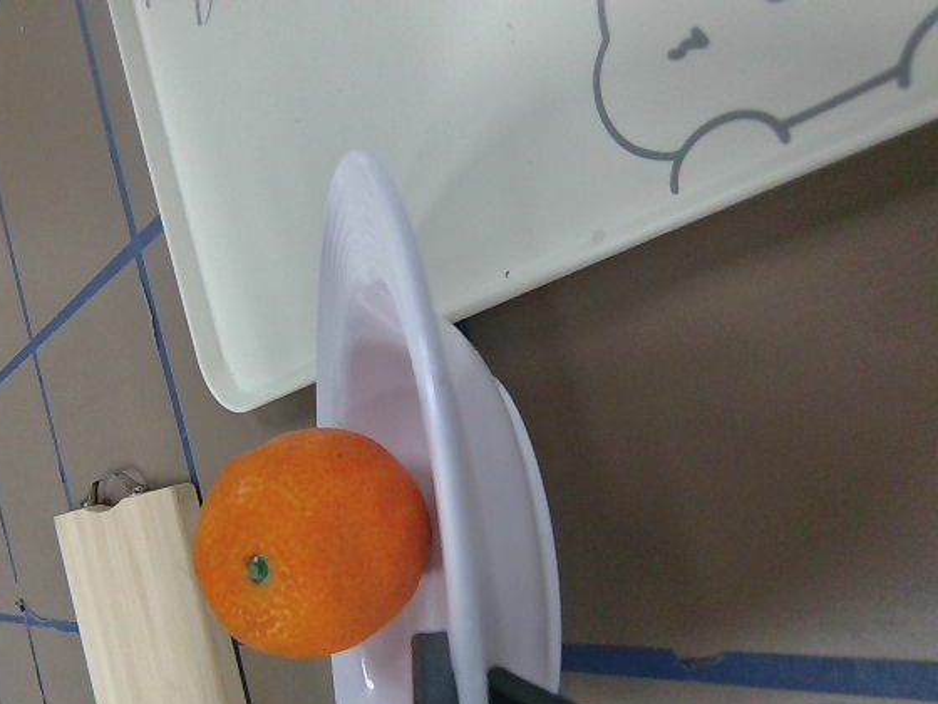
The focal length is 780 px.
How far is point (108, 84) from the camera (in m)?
0.462
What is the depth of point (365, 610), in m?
0.205
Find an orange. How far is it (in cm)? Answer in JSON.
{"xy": [314, 535], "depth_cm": 20.3}
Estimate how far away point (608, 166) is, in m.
0.220
